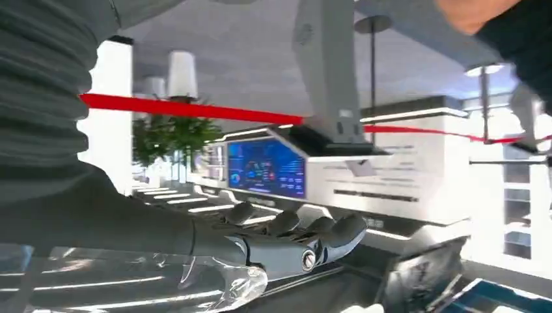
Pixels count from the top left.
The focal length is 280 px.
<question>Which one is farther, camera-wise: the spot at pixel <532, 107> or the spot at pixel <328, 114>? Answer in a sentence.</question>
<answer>The spot at pixel <532, 107> is further away.</answer>
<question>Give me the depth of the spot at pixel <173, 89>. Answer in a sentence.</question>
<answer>The depth is 2.68 metres.</answer>
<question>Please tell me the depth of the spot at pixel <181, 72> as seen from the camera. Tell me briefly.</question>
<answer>2.71 metres.</answer>
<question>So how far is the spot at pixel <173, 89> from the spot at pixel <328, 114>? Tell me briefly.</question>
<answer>~2.02 metres</answer>
